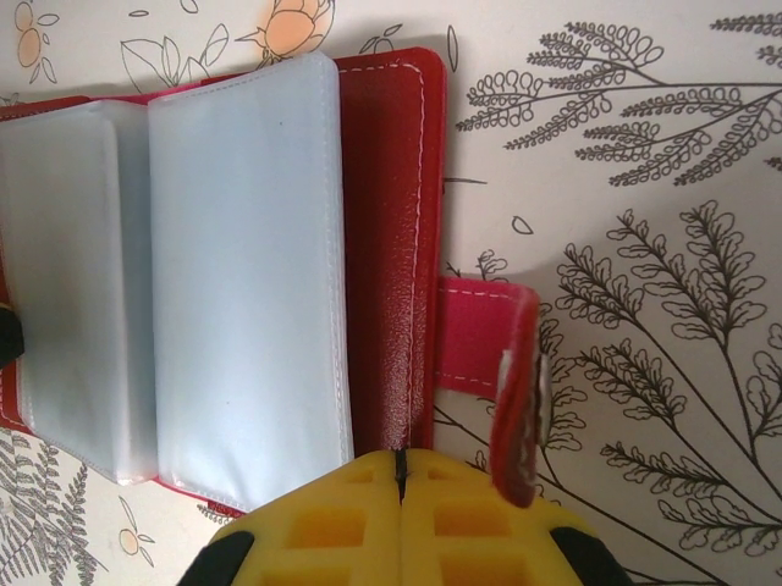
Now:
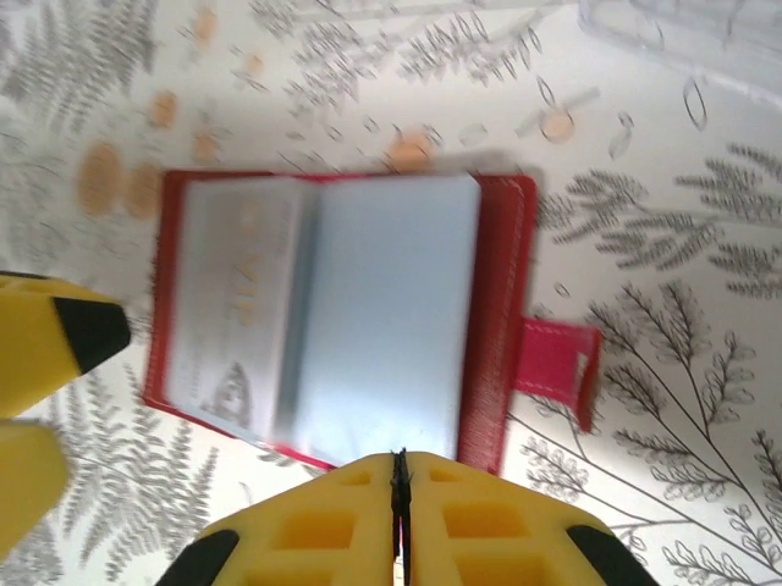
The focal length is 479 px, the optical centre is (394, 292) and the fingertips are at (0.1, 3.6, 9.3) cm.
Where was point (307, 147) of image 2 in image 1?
[156, 29]
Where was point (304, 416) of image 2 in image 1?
[171, 435]
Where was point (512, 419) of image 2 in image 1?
[449, 423]
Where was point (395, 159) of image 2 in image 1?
[271, 36]
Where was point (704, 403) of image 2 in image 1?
[749, 404]
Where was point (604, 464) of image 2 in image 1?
[586, 493]
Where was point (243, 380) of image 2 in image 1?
[84, 387]
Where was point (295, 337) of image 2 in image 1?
[143, 329]
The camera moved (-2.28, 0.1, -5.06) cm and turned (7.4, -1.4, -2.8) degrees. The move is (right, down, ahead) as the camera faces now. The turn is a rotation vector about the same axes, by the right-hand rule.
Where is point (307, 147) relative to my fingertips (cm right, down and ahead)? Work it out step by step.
In image 1: (156, 29)
Lens distortion: small
Without the rotation = (156, 29) rotated by (-7.4, 1.4, 2.8) degrees = (195, 97)
Disparity in x = 195 - 307 = -112 px
Pixels from centre = 195 - 394 = -199 px
Depth = (focal length · move right - pixels from centre · move ahead) / disparity = (479 · (-2.28) - (-199) · (-5.06)) / (-112) = (-1092.12 - 1006.94) / (-112) = -2099.06 / (-112) = 18.7 cm
Right of the camera = (x - centre x) · depth / focal length = (307 - 394) · 18.7 / 479 = -3.4 cm
Down from the camera = (y - centre y) · depth / focal length = (147 - 292) · 18.7 / 479 = -5.7 cm
From the fingertips = (right, down, depth) - fingertips = (-3.4, -5.7, 18.7) - (0.1, 3.6, 9.3) = (-3.5, -9.3, 9.4) cm
Would the fingertips close on that exact spot? no
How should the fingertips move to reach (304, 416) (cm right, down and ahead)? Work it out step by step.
In image 1: (171, 435)
Lens distortion: small
Without the rotation = (171, 435) rotated by (-7.4, 1.4, 2.8) degrees = (167, 492)
Disparity in x = 167 - 304 = -137 px
Pixels from centre = 167 - 394 = -227 px
Depth = (focal length · move right - pixels from centre · move ahead) / disparity = (479 · (-2.28) - (-227) · (-5.06)) / (-137) = (-1092.12 - 1148.62) / (-137) = -2240.74 / (-137) = 16.4 cm
Right of the camera = (x - centre x) · depth / focal length = (304 - 394) · 16.4 / 479 = -3.1 cm
Down from the camera = (y - centre y) · depth / focal length = (416 - 292) · 16.4 / 479 = 4.2 cm
From the fingertips = (right, down, depth) - fingertips = (-3.1, 4.2, 16.4) - (0.1, 3.6, 9.3) = (-3.2, 0.6, 7.1) cm
Would the fingertips close on that exact spot? no
